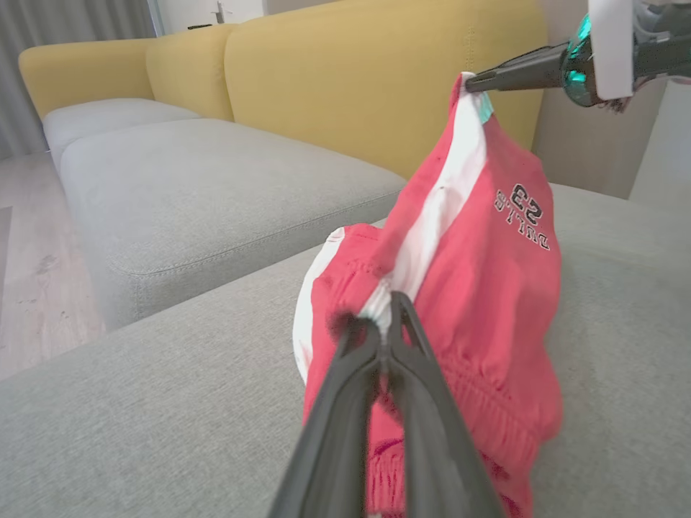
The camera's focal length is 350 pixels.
pixel (x=594, y=71) observed depth (cm): 21.2
pixel (x=41, y=51) camera distance (cm): 206.2
camera depth of pixel (x=269, y=475) (cm): 17.5
pixel (x=47, y=439) camera range (cm): 21.1
pixel (x=657, y=440) observed depth (cm): 17.1
